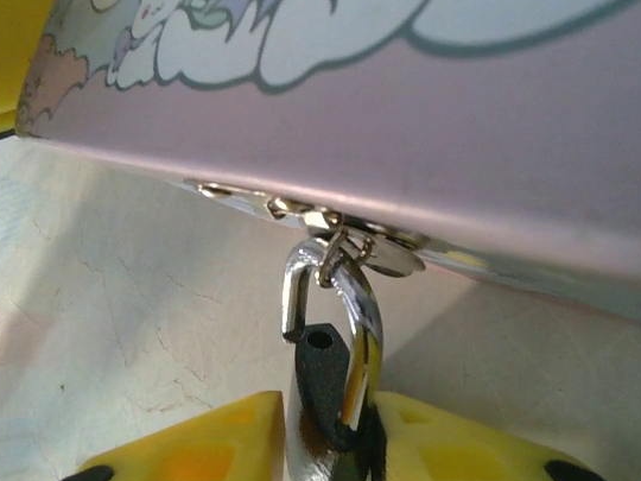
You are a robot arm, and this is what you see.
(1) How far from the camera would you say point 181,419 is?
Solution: about 15.7 cm
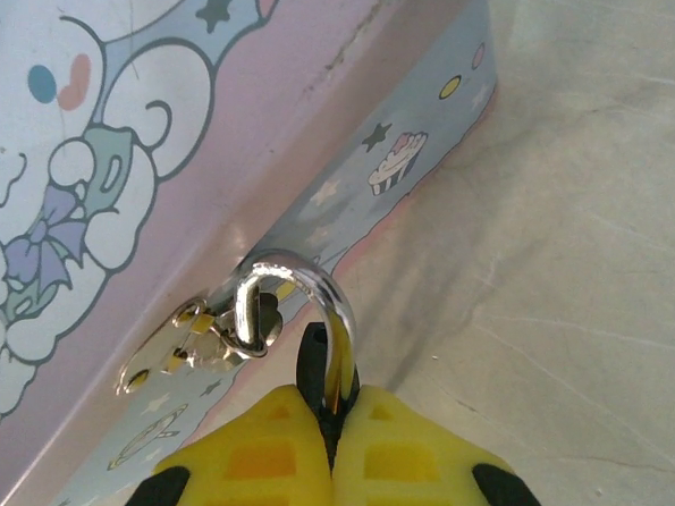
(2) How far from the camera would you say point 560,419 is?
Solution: about 11.0 cm
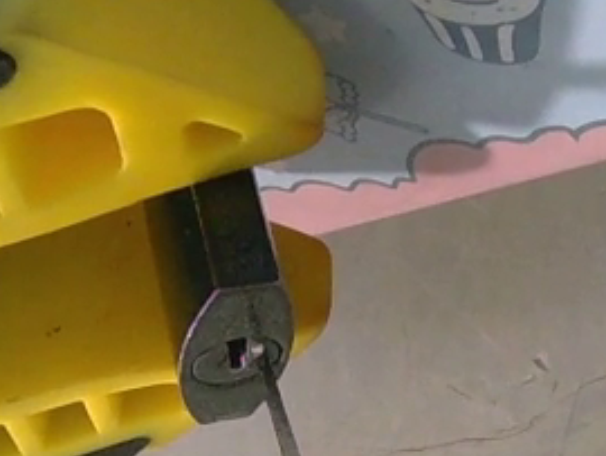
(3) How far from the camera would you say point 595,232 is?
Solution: about 14.4 cm
